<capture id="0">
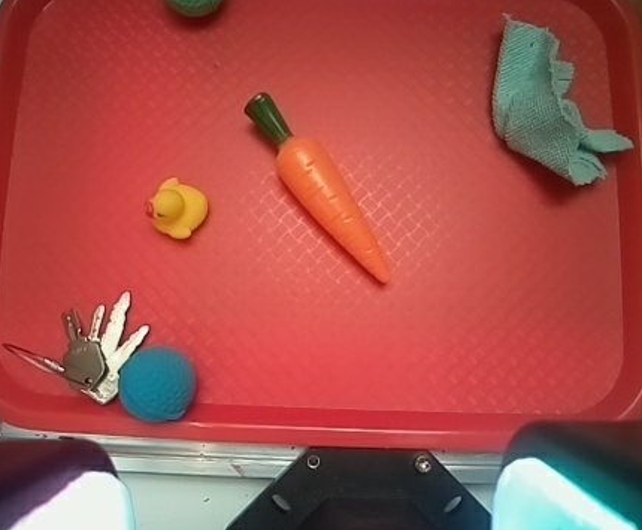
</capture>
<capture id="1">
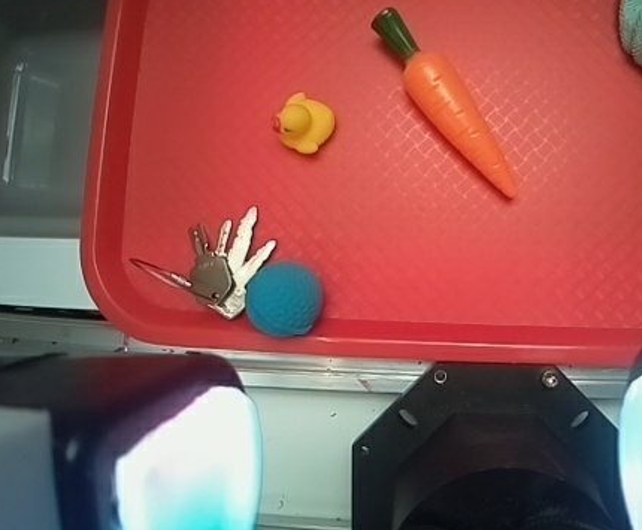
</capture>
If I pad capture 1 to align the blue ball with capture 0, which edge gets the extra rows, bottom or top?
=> top
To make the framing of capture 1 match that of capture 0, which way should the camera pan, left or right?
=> right
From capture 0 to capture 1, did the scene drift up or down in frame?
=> up
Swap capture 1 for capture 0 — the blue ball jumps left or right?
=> left
